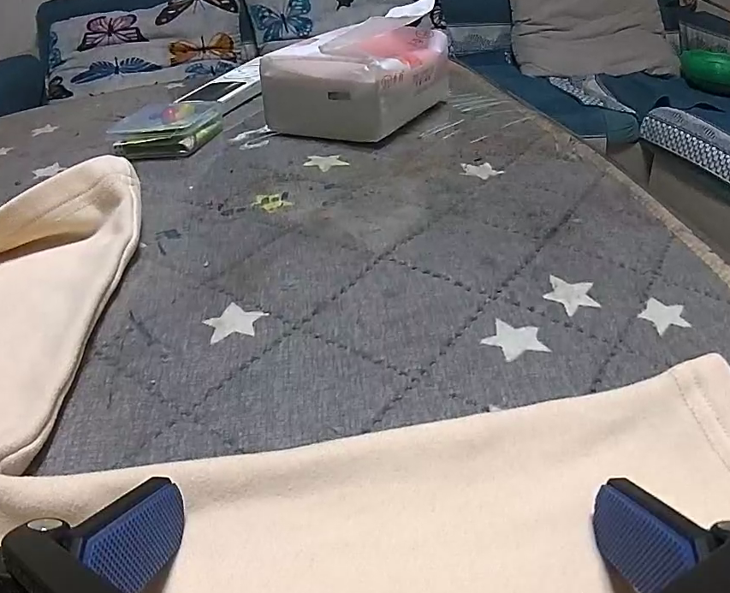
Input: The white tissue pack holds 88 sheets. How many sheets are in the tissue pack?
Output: The tissue pack holds 88 sheets.
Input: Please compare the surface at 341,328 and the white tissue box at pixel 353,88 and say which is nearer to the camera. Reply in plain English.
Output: The nearer to the camera, of the surface at 341,328 and the white tissue box at pixel 353,88, is the surface at 341,328.
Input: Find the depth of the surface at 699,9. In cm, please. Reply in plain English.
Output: By my estimate, the surface at 699,9 is 204.8 centimeters from the camera.
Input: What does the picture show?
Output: A gripper's two blue-padded fingers are over cream fabric on a star-patterned grey table cover, with sofas in the background.
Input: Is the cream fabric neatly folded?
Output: No, it is spread out, with one part extending up the left side.
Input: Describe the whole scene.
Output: A cream garment or cloth lies across a grey quilted table cover patterned with stars, with two blue-padded gripper fingers above it. A white pack of tissues and a small clear case with colorful contents sit farther back. Behind the table are blue sofas with cushions, some printed with butterflies.
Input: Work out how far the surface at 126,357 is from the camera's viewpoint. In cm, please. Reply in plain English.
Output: The camera sees the surface at 126,357 at a depth of 21.4 centimeters.
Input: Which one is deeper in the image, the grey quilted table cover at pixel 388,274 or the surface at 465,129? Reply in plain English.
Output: Measured from the camera, the farther of the surface at 465,129 and the grey quilted table cover at pixel 388,274 is the surface at 465,129.
